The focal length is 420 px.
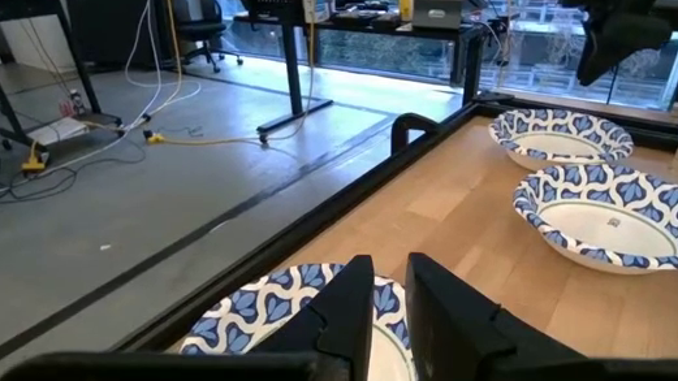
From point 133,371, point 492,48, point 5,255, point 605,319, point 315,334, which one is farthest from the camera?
point 492,48

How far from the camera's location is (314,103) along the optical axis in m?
3.495

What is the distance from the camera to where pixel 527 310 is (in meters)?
0.350

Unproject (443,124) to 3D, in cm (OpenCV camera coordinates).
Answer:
(17.0, -10.8, 68.2)

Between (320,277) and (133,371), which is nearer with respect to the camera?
(133,371)

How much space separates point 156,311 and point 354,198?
132.4 cm

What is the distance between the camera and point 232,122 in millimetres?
3199

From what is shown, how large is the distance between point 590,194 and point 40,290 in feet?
6.375

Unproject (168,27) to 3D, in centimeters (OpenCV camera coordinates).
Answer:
(-159.9, -152.8, 402.7)

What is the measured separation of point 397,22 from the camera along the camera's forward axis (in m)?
2.044

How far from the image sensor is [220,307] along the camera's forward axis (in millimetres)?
317

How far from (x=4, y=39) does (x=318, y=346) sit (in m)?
5.650

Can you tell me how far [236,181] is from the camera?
241.8 centimetres

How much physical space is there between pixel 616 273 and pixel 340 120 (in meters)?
2.870

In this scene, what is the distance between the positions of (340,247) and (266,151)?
238.9cm

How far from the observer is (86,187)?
2424 mm

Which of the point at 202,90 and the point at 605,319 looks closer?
the point at 605,319

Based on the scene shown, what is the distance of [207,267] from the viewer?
1761 mm

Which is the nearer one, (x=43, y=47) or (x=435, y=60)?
(x=435, y=60)

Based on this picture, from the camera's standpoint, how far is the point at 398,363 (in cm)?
30.1

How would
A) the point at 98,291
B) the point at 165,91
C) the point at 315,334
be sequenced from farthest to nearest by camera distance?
the point at 165,91, the point at 98,291, the point at 315,334

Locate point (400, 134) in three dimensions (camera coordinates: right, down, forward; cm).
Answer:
(10.0, -9.0, 68.1)

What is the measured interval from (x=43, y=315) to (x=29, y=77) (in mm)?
3684
